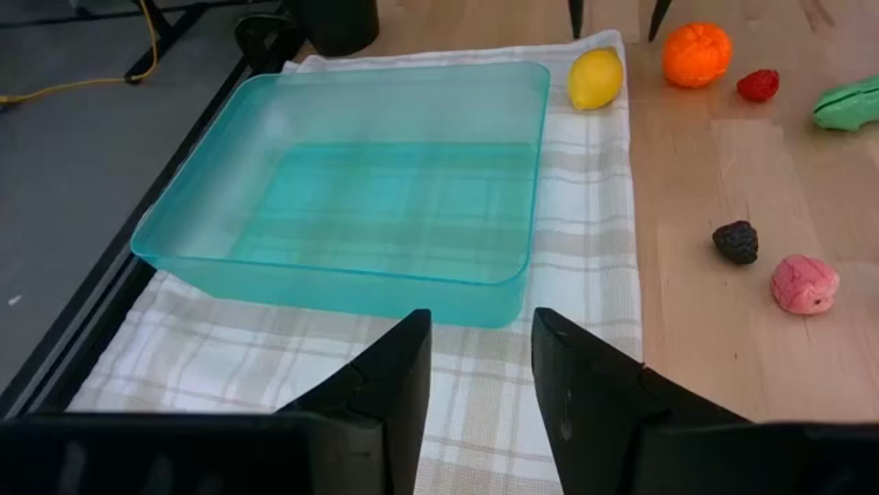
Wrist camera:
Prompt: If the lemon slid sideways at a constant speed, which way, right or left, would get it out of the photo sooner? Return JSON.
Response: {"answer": "right"}

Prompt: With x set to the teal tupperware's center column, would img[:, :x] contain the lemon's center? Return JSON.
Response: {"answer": "no"}

